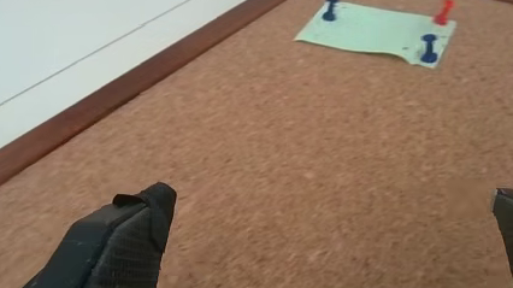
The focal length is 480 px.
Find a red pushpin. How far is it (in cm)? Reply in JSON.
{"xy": [442, 18], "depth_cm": 26.2}
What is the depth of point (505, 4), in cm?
27.6
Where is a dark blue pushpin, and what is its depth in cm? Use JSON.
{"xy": [429, 39], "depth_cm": 22.9}
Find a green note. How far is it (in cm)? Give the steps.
Pixel: (361, 28)
Edges: (311, 20), (446, 45)
Size in pixels = sqrt((446 - 311)^2 + (45 - 20)^2) = 137 px
Actual size: about 7.5 cm
Distance from the camera = focal length * actual size / size in pixels = 480 * 7.5 / 137 = 26.3 cm
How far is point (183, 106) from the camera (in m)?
0.217
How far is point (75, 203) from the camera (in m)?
0.176
